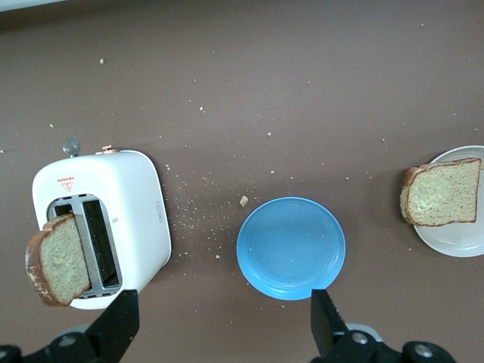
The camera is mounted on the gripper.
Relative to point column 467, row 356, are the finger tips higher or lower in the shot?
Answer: higher
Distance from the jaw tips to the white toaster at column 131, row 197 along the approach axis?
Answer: 10.4 in
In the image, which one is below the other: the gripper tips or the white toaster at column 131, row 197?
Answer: the gripper tips
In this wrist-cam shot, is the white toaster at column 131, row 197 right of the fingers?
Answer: no
